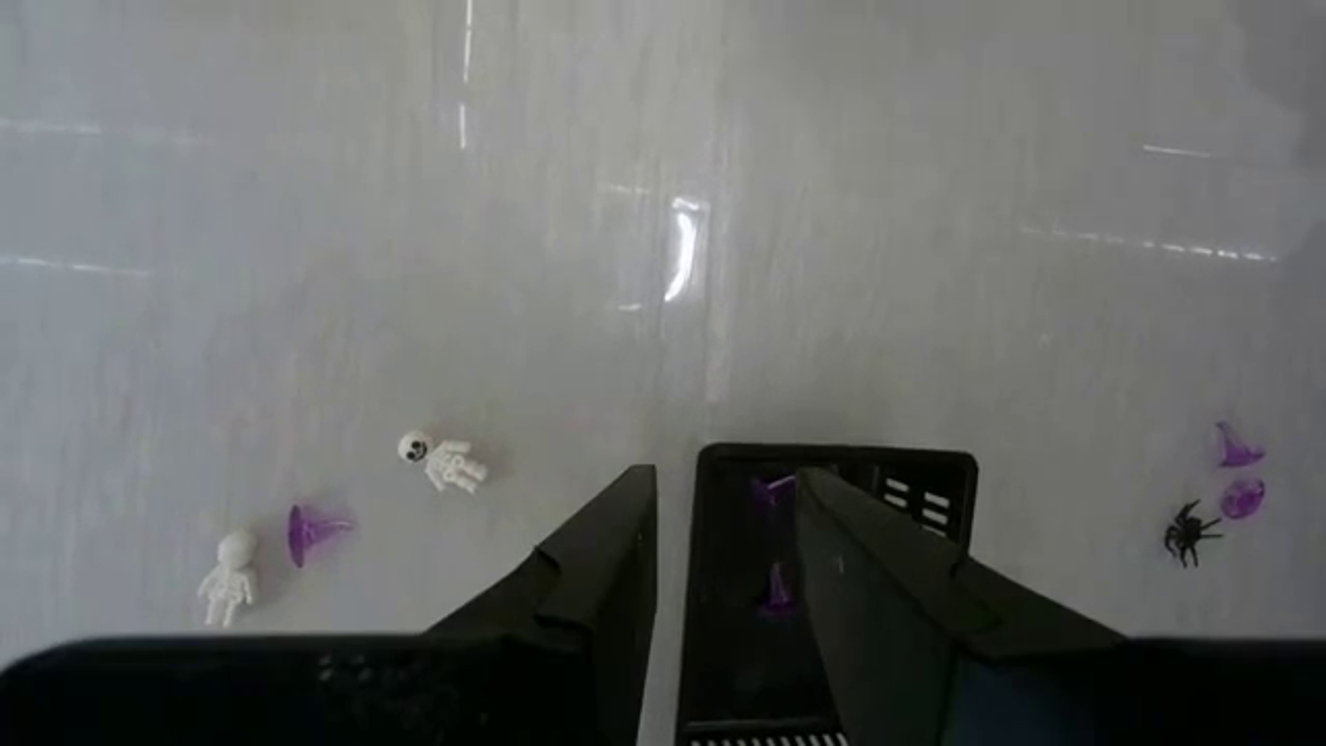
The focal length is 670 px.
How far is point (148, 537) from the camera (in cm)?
25.2
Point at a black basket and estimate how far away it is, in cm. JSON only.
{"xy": [757, 701], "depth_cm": 30.7}
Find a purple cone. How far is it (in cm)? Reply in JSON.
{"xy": [1246, 494], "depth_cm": 35.3}
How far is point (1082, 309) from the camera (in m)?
0.32
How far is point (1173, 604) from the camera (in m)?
0.35
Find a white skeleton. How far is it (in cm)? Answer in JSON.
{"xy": [452, 469], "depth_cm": 26.3}
